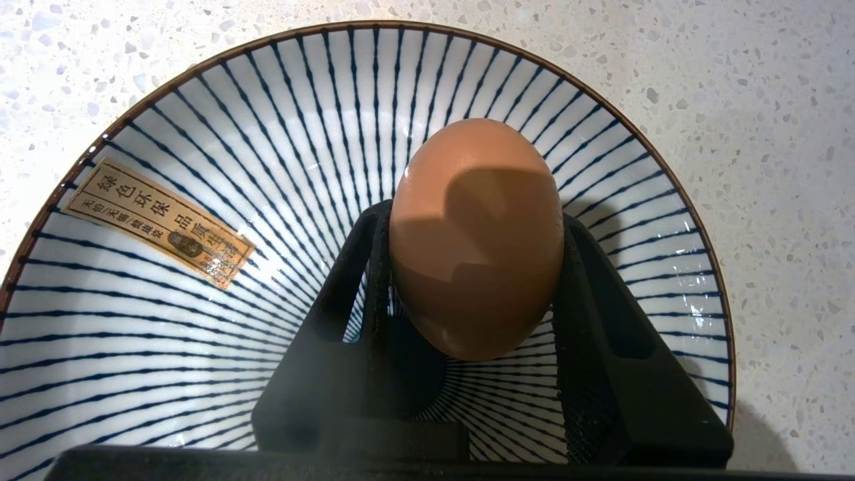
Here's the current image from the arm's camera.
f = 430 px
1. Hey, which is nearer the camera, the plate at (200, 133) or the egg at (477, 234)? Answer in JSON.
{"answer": "egg"}
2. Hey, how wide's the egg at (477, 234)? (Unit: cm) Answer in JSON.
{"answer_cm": 4}
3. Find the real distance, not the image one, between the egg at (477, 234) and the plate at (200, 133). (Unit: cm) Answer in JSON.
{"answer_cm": 8}
